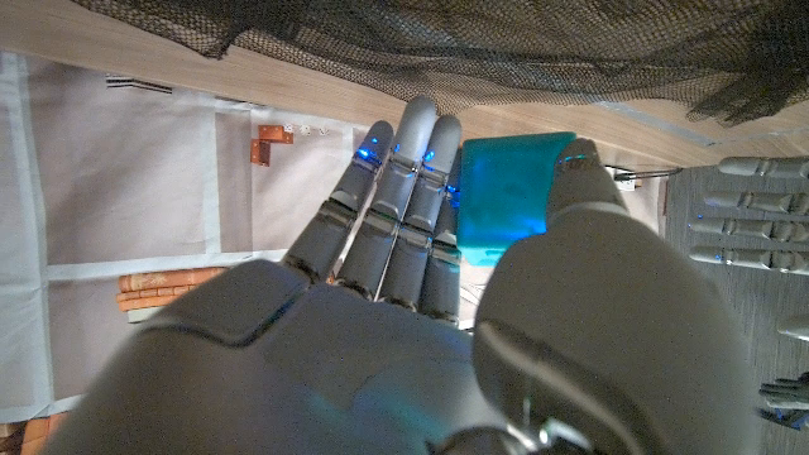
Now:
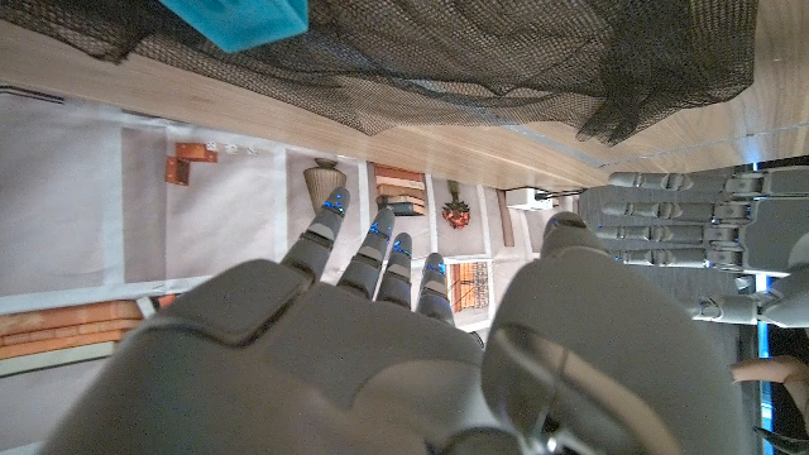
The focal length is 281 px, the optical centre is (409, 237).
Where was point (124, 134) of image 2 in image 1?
[217, 119]
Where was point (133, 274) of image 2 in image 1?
[227, 245]
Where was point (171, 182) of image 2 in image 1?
[255, 163]
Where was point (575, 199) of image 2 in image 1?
[664, 180]
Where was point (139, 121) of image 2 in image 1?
[228, 106]
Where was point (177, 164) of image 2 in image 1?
[260, 146]
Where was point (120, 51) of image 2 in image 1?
[221, 45]
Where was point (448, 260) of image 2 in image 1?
hidden
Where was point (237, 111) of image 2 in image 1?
[312, 95]
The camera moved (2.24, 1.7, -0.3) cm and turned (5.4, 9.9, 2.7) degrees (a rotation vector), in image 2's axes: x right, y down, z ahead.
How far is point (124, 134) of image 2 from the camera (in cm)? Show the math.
Match in image 1: (217, 119)
Lens distortion: small, but non-square pixels can throw off triangulation
Depth by eye ≈ 35.1 cm
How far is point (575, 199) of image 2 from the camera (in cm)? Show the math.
Match in image 1: (664, 180)
Lens distortion: small
Corrected for the turn = (664, 180) rotated by (-5.4, -9.9, -2.7) degrees = (582, 203)
Disparity in x = 582 − 575 = 7 px, too small to triangulate
Depth by eye ≈ 94.3 cm
